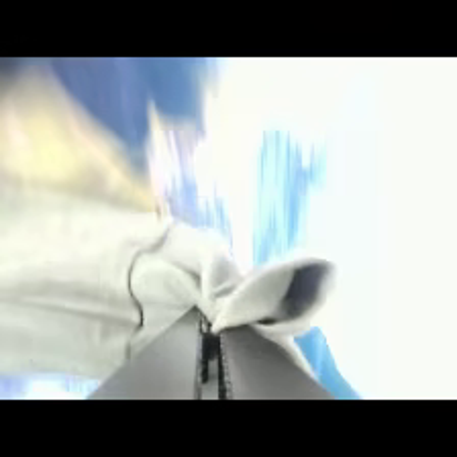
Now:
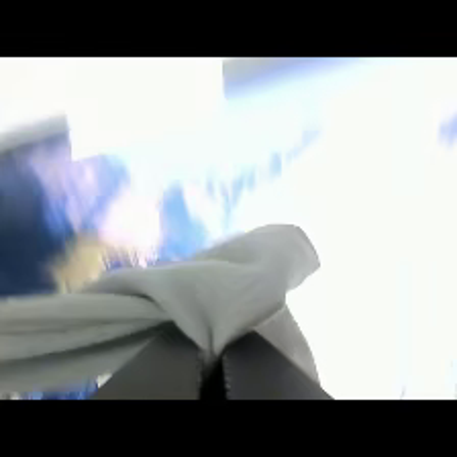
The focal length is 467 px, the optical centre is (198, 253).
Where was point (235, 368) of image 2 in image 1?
on the gripper
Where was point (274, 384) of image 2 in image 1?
on the gripper
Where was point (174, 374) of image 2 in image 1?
on the gripper
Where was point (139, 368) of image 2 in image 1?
on the gripper
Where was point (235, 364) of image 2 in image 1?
on the gripper
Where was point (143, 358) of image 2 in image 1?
on the gripper
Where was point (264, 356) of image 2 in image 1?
on the gripper
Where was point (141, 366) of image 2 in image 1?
on the gripper
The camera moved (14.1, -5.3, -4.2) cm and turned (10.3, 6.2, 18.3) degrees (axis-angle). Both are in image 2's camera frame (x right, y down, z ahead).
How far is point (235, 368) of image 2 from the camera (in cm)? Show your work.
Match in image 1: it moves with the camera, so can't triangulate
Depth ≈ 11.4 cm
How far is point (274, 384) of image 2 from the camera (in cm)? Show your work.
Match in image 1: it moves with the camera, so can't triangulate
Depth ≈ 10.4 cm
